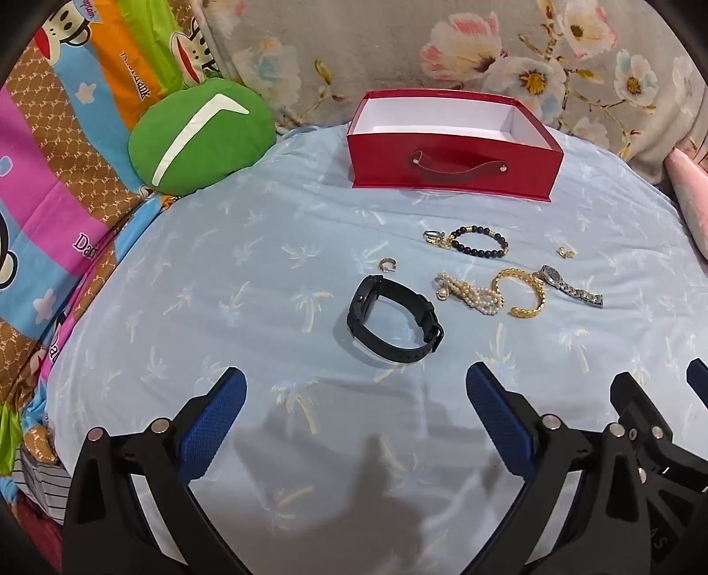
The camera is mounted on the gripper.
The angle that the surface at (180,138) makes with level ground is 57 deg.
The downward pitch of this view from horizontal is 49 deg.
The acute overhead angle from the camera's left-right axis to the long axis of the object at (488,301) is 34 deg.
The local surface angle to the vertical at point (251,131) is 15 deg.
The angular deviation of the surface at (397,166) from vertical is 7 deg.
